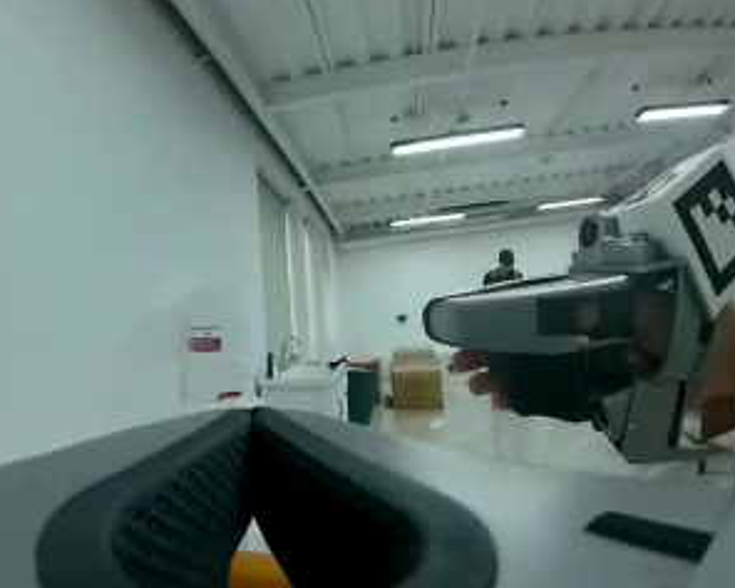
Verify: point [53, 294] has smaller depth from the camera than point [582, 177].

yes

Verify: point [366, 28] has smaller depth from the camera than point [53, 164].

no

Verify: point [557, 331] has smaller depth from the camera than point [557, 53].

yes

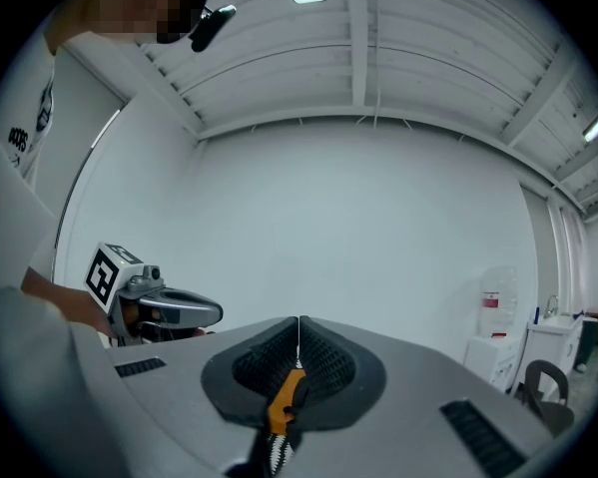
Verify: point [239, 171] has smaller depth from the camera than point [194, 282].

no

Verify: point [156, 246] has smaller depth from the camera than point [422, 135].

no

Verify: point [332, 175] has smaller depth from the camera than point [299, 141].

yes

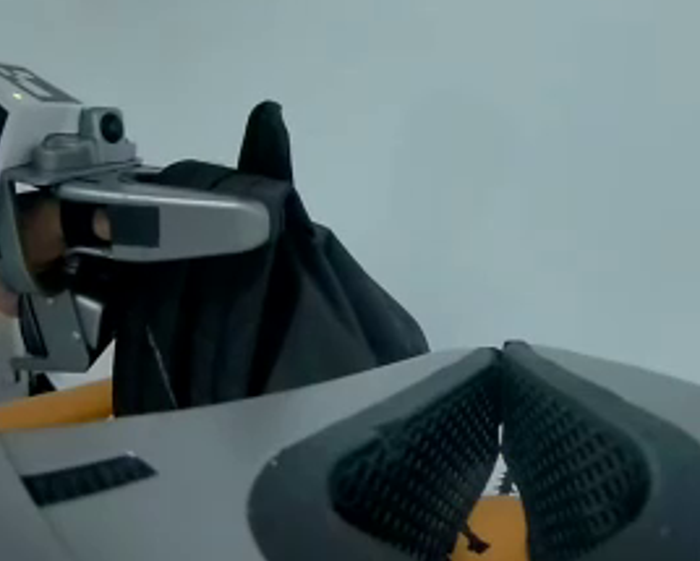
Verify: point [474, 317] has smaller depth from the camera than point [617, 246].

no

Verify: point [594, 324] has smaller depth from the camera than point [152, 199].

no

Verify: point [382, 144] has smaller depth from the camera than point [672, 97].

no

